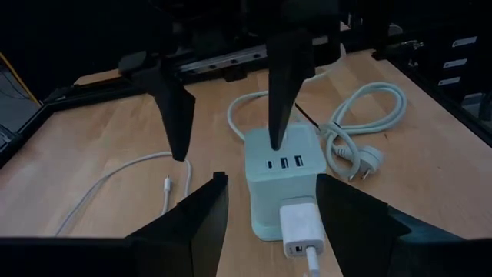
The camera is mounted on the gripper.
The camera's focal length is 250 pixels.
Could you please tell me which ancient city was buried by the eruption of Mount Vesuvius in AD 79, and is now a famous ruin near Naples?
Pompeii

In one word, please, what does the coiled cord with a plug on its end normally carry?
Electricity

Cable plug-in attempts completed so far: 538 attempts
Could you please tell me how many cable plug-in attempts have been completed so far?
538 attempts

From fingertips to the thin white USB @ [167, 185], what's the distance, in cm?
Looks like 25.3 cm.

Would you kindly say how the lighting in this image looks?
Rather dim, with dark surroundings

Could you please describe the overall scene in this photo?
A dark gripper reaches over a wooden tabletop towards a pale, boxy power strip with a white adapter plugged into its side. White cables lie around it, including a coiled cord ending in a plug and a thinner cable with a small connector. Black rails and equipment surround the table edges.

